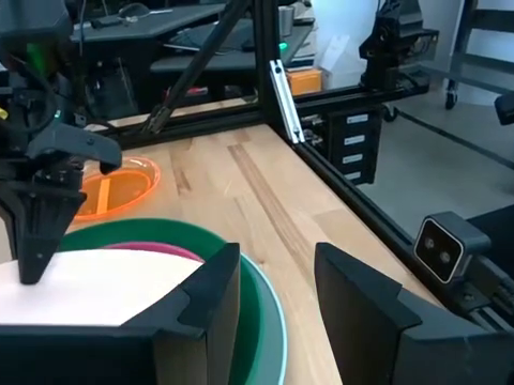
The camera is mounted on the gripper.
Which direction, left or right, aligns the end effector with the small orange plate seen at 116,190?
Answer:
Left.
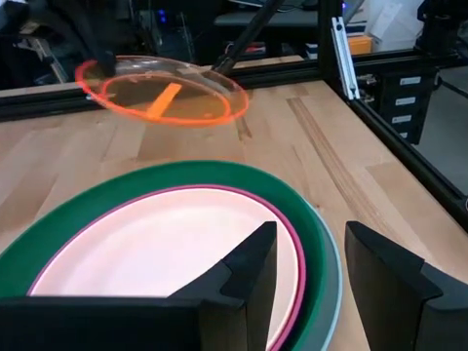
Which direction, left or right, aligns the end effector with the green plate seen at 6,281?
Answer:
Left.
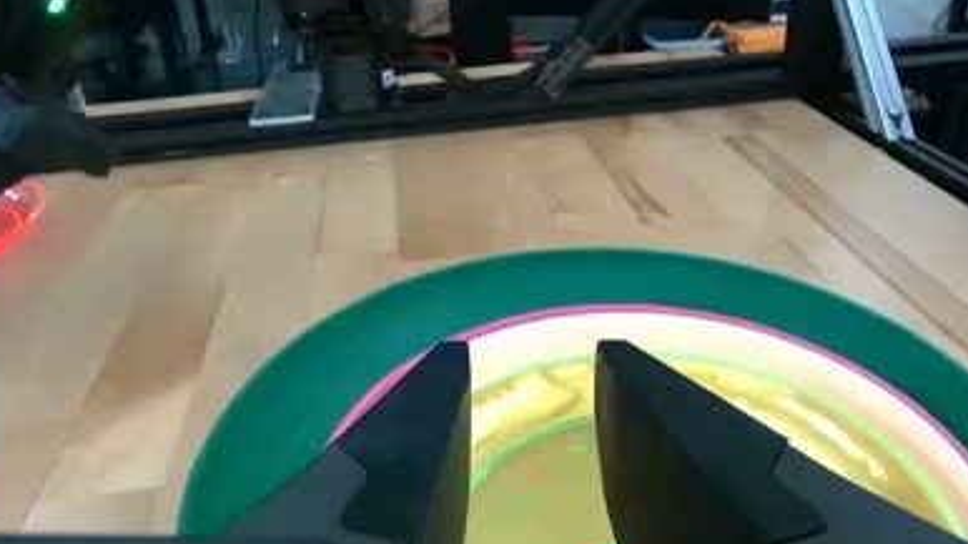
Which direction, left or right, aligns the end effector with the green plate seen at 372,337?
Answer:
Left.
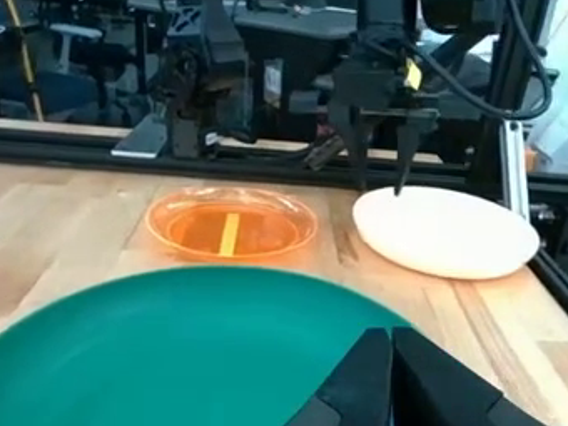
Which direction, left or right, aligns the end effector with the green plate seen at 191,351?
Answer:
Left.
